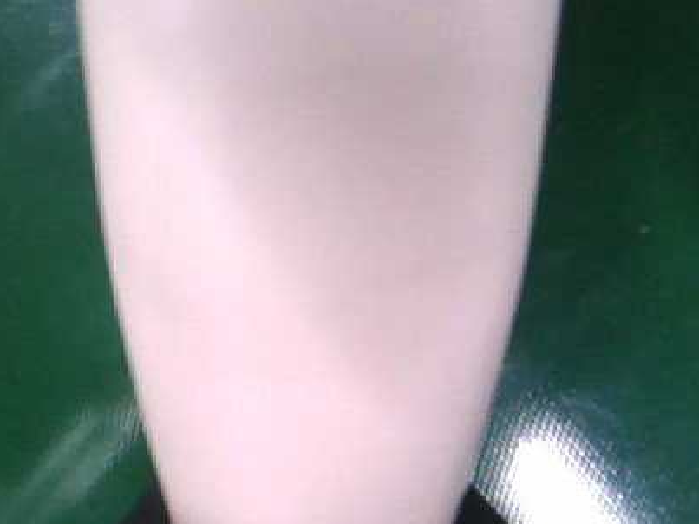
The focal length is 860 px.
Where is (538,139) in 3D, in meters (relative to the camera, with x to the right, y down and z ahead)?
(0.019, -0.012, 0.088)

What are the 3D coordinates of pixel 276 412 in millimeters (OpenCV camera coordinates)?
(-6, 13, 77)

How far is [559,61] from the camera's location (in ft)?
0.406

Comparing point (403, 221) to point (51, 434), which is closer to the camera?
point (403, 221)

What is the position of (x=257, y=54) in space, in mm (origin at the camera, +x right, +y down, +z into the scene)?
(-7, -16, 66)

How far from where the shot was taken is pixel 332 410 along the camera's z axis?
7.7 centimetres

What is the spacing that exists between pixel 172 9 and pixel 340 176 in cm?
1.9

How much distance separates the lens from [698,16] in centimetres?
12.3

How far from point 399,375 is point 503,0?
0.033 meters

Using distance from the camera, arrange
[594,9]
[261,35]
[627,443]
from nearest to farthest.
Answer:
[261,35], [594,9], [627,443]

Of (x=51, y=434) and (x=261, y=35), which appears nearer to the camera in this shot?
(x=261, y=35)

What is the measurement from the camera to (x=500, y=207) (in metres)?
0.078

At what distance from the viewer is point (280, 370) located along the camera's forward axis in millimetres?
75

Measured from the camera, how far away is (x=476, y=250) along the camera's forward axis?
7.7 cm

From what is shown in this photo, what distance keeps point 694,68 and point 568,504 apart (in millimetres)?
73

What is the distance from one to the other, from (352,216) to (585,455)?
9.2 cm

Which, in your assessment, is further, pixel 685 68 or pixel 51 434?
pixel 51 434

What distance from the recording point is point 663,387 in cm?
14.1

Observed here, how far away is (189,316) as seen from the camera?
0.077 meters

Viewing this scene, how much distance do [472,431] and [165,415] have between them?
3.1 centimetres

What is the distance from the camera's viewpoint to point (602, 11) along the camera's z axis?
12.2 centimetres

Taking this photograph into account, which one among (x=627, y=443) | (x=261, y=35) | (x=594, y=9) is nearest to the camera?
(x=261, y=35)
